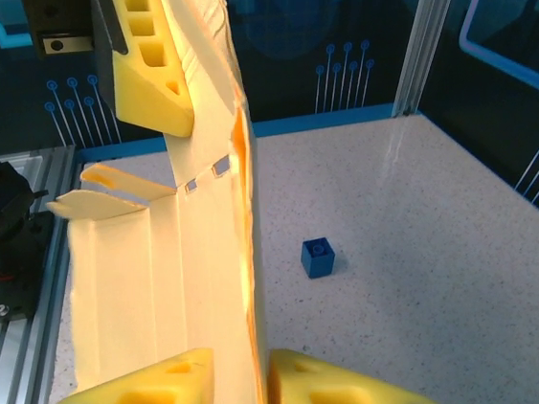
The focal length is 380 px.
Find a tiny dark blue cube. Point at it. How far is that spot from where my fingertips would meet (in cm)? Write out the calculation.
Where the fingertips would meet: at (241, 367), depth ≈ 9.3 cm
Tiny dark blue cube: at (317, 257), depth ≈ 46.4 cm
Ahead = object depth − fingertip depth = 46.4 − 9.3 = 37.1 cm
Right of the fingertips ≈ 9.9 cm
Down from the fingertips ≈ 0.1 cm
Straight-line distance = √(ahead² + right² + down²) = √(37.1² + 9.9² + 0.1²) = 38.4 cm
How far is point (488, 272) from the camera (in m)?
0.49
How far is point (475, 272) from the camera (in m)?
0.49
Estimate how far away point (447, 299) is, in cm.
46.0
